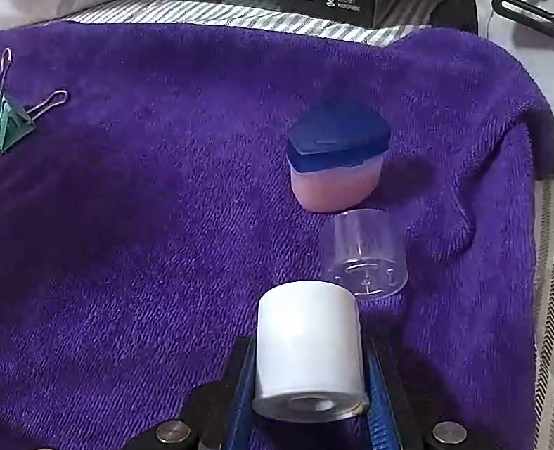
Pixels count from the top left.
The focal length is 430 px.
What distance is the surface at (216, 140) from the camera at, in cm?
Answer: 19.0 cm
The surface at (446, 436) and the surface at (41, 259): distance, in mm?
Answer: 155 mm
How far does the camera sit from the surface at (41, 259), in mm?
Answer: 156 mm
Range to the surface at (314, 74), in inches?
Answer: 7.4 in
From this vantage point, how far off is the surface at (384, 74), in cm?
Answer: 17.6 cm
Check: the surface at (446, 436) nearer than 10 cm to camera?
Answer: Yes
